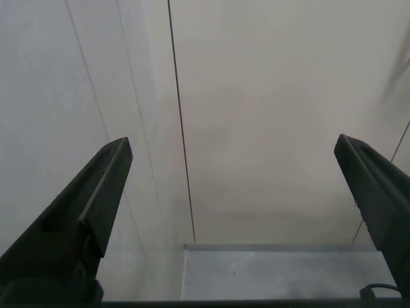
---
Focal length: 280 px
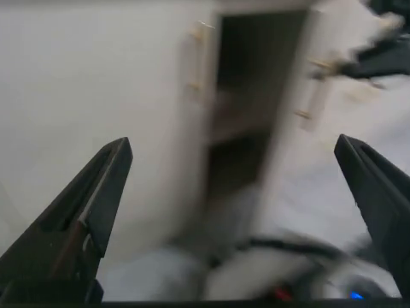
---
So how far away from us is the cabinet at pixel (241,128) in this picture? 0.686 m.
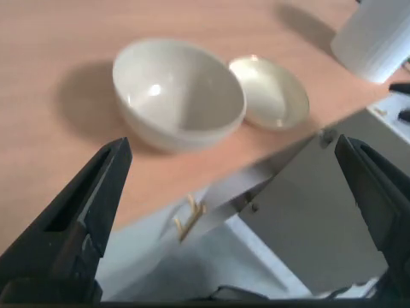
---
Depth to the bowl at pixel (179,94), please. 0.352 m.
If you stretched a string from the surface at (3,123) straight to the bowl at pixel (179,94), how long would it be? 0.185 m.
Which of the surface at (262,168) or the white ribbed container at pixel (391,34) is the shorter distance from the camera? The white ribbed container at pixel (391,34).
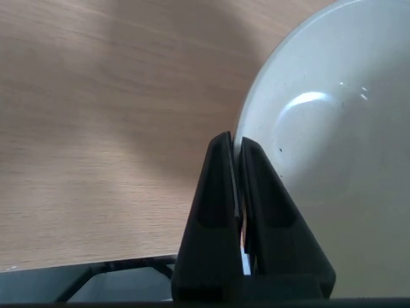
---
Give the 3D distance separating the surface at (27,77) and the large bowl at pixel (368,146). 0.181 m.
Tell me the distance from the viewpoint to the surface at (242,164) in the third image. 0.315 m.
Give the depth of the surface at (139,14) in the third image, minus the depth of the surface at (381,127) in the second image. -0.821 m.
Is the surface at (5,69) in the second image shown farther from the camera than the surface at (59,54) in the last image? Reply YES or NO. YES.
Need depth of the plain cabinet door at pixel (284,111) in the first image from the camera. 0.448 m.
